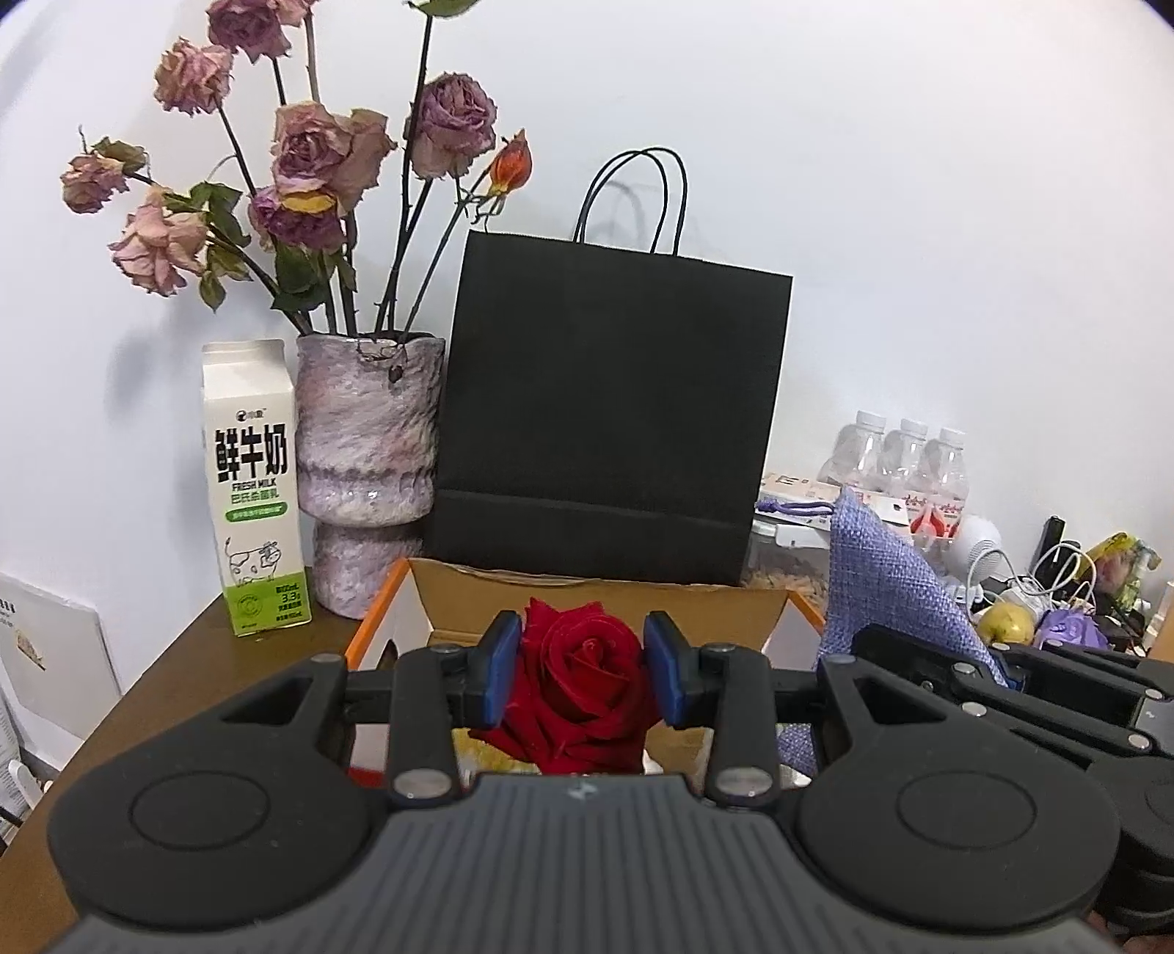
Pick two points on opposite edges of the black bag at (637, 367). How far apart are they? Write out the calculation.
True size ≈ 24.5 cm
Edge pixels: (451, 341), (777, 387)
Size in pixels = √((777 − 451)² + (387 − 341)²) = 329 px
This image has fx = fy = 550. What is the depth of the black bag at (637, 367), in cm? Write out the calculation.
Depth = focal length × true size ÷ size in pixels = 550 × 24.5 ÷ 329 = 41.0 cm
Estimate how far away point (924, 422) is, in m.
0.531
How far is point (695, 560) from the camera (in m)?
0.431
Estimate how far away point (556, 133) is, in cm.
43.2
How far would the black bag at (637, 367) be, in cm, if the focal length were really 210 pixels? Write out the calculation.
Depth = focal length × true size ÷ size in pixels = 210 × 24.5 ÷ 329 = 15.6 cm
